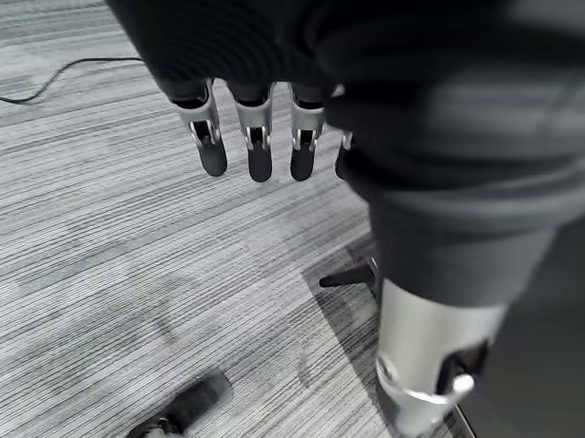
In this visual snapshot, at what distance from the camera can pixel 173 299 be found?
0.56m

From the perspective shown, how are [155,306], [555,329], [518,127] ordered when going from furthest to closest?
[155,306] > [555,329] > [518,127]

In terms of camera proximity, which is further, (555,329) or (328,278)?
(328,278)

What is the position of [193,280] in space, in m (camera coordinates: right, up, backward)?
(-0.196, -0.123, -0.584)

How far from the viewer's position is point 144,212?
60.2 centimetres

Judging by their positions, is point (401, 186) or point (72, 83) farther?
point (72, 83)

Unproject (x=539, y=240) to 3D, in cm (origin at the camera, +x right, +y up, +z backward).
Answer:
(6.9, -0.6, -8.2)

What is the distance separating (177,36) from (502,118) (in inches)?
2.85

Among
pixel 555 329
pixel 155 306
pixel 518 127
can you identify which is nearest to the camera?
pixel 518 127

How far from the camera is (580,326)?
0.812 ft

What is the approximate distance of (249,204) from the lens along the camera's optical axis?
26.59 inches

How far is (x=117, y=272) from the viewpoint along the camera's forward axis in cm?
55.2

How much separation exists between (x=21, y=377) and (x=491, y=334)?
2.134 feet

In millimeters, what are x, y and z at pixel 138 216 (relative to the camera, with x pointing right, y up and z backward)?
(-305, 5, -597)

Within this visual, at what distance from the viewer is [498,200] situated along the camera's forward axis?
0.07 m

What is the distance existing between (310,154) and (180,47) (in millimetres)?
99

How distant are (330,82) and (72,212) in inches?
25.53

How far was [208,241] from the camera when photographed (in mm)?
619

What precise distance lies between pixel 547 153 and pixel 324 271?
633 millimetres

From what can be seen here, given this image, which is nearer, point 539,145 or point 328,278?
point 539,145

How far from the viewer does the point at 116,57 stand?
692 mm

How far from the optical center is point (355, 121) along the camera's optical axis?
2.82 inches

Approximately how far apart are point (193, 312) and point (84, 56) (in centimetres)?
59.4
